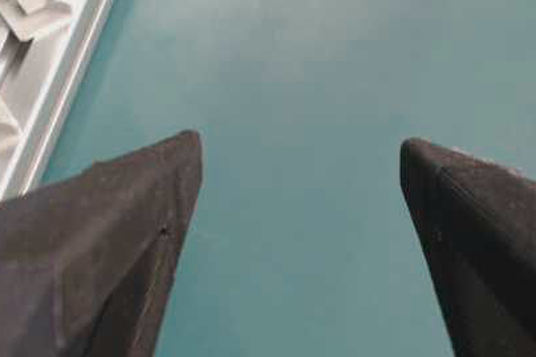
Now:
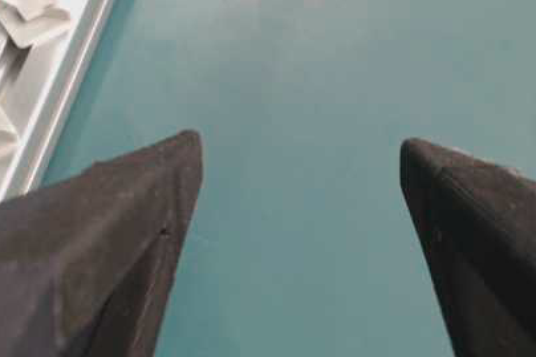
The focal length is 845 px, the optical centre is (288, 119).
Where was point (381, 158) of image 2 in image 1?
[383, 152]
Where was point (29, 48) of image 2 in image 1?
[30, 41]
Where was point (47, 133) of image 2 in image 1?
[48, 127]
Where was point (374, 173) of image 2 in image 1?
[377, 167]
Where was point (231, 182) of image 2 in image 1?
[233, 176]
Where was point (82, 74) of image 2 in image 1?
[84, 69]
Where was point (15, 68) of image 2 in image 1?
[16, 61]
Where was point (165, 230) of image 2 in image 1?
on the gripper
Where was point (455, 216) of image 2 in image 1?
on the gripper
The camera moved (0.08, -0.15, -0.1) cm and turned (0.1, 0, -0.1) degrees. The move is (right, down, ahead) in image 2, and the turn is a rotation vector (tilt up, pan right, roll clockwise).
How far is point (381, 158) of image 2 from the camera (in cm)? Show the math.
Same point in image 1: (383, 152)
Lens distortion: small
Without the rotation = (383, 152) rotated by (-0.1, 0, 0.1) degrees = (383, 154)
Parallax in y = 154 - 158 = -4 px, too small to triangulate
Estimated depth ≈ 29.6 cm
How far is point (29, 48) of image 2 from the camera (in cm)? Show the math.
Same point in image 1: (30, 41)
Lens distortion: small
Without the rotation = (30, 41) rotated by (-0.1, 0, 0.1) degrees = (30, 42)
Parallax in y = 42 - 48 = -6 px, too small to triangulate
Estimated depth ≈ 27.7 cm
